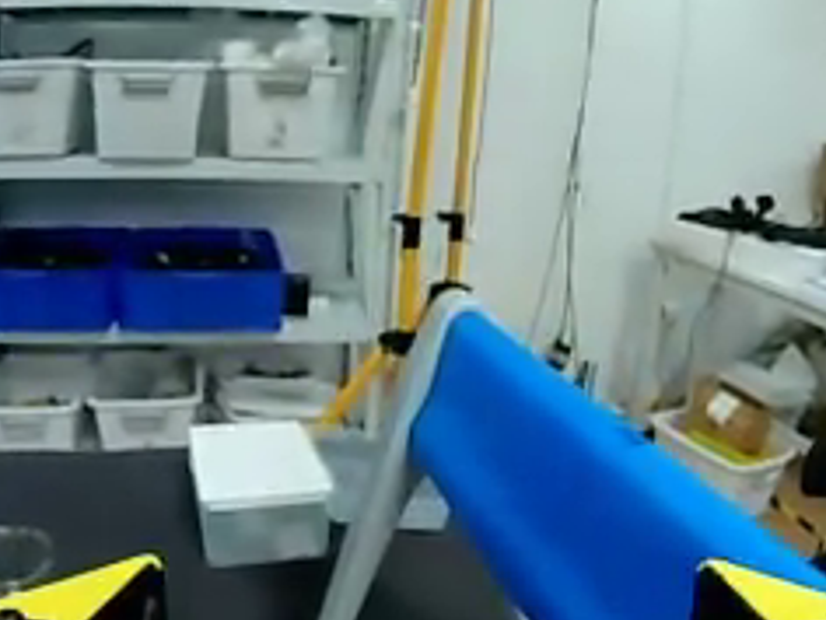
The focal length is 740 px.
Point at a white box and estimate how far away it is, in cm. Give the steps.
Pixel: (253, 492)
Opposite edges: (194, 493), (334, 493)
Apparent size = 334 − 194 = 140 px
Actual size ≈ 10.8 cm
Distance = focal length × actual size ÷ apparent size = 740 × 10.8 ÷ 140 = 57.1 cm
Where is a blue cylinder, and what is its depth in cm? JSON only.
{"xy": [579, 583], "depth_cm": 20.0}
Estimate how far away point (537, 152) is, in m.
2.55
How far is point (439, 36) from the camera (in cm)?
164.1
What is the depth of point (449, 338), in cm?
32.7
